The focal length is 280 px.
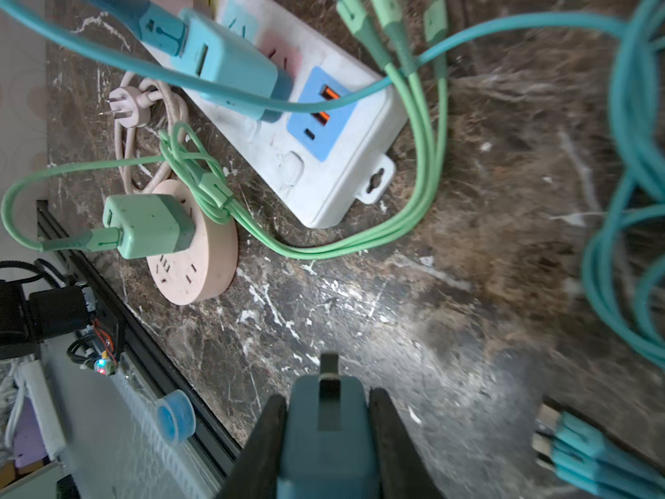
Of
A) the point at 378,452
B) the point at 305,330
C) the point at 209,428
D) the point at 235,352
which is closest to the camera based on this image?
the point at 378,452

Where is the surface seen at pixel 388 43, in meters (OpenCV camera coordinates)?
(0.030, -0.103, 0.149)

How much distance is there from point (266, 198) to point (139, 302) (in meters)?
0.258

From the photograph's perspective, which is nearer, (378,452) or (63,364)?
(378,452)

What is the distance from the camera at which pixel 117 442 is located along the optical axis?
1.418 feet

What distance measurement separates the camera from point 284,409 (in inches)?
3.36

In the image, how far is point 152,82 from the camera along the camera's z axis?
261 mm

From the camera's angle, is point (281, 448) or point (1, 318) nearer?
point (281, 448)

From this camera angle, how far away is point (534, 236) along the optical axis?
125 millimetres

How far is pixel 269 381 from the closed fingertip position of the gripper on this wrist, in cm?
15.3

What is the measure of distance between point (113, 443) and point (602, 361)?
0.613 meters

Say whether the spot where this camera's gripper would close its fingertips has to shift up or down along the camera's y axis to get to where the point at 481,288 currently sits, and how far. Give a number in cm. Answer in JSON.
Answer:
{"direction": "up", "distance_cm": 3.2}

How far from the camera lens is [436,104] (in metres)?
0.141

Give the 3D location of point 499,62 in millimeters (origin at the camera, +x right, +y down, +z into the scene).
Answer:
(75, -79, 125)

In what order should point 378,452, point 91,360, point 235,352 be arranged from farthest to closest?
point 91,360, point 235,352, point 378,452

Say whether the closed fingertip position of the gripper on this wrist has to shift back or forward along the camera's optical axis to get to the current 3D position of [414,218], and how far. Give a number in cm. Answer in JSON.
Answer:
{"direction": "forward", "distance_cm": 4.5}

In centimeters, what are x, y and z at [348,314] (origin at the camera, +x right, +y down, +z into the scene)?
(1.1, 3.9, 18.2)

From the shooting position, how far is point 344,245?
0.553ft

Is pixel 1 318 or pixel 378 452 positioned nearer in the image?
pixel 378 452

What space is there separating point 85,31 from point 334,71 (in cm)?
43.2

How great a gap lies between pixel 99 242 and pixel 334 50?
0.580 ft

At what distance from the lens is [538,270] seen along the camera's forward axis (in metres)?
0.126

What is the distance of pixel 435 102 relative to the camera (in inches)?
5.54

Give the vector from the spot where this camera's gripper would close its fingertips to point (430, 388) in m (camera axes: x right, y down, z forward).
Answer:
(0.057, 0.023, 0.063)

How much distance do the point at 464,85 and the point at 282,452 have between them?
15.6cm

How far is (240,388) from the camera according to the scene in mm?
252

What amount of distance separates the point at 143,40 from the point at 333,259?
0.449 feet
